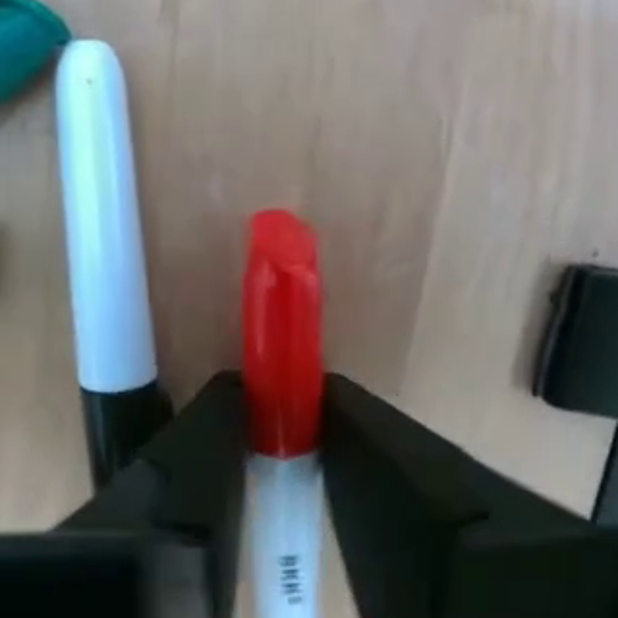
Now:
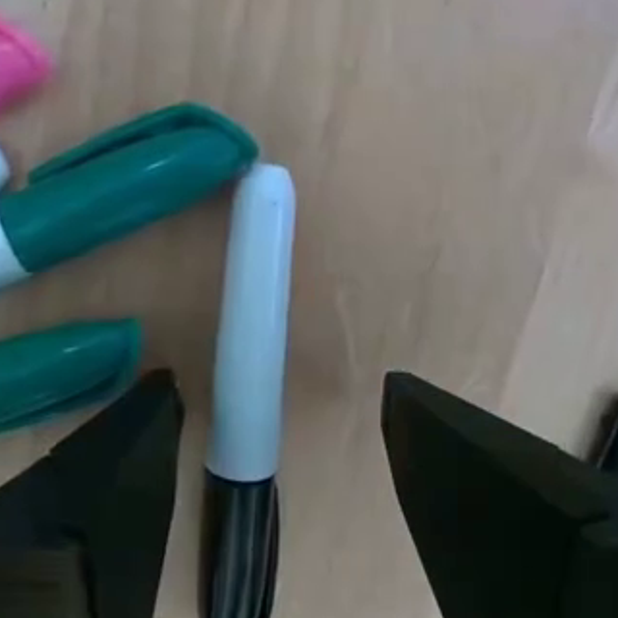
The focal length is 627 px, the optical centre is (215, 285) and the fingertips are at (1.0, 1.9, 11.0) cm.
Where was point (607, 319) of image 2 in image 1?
[538, 184]
